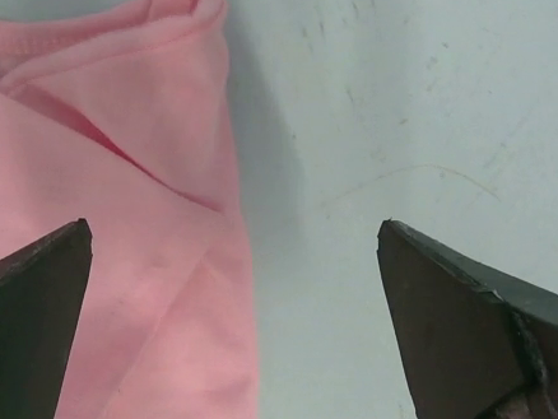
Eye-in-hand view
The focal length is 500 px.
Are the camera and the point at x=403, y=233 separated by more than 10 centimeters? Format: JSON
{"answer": true}
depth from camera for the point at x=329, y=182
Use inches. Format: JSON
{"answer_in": 8.4}
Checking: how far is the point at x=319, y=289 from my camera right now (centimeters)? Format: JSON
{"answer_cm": 22.5}
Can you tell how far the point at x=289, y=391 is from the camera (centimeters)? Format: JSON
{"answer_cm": 23.6}
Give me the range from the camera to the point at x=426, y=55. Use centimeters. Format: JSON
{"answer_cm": 20.6}
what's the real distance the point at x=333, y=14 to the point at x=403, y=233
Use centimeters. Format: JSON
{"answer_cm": 10.4}
